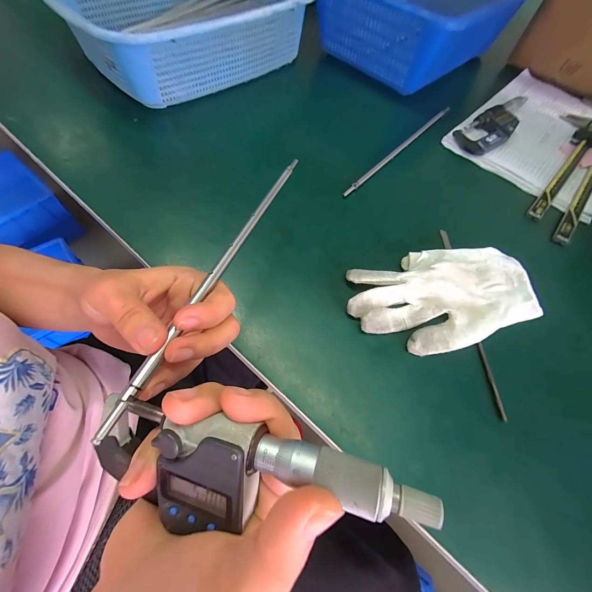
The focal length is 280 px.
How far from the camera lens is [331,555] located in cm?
35.0

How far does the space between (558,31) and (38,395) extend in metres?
0.794

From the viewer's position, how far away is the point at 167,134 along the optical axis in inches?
16.48

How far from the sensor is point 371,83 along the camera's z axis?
46.4cm

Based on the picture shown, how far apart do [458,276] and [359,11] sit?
0.405 metres

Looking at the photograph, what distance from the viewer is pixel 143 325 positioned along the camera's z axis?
0.155 metres

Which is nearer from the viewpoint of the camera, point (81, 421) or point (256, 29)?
point (81, 421)

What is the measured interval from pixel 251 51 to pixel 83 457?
20.61 inches

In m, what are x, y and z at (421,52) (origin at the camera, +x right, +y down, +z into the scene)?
(0.171, -0.332, 0.385)

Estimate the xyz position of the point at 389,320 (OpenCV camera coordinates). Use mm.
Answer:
(85, 22, 257)

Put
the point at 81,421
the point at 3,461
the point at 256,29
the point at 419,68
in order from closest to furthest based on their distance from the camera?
the point at 3,461 < the point at 81,421 < the point at 256,29 < the point at 419,68

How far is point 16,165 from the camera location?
37.45 inches

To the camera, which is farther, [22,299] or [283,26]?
[283,26]

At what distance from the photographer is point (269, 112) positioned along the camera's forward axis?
493mm

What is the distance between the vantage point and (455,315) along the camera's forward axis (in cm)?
26.3

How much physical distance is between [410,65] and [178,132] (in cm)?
35.2

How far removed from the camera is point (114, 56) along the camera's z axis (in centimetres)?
32.4

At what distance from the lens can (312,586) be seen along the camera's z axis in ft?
1.070

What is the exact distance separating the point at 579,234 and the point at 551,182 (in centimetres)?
8.0

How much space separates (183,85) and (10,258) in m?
0.297

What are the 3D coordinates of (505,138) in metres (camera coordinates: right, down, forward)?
(0.295, -0.222, 0.398)

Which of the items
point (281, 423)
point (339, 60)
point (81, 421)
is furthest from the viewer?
point (339, 60)

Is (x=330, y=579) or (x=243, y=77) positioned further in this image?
(x=243, y=77)
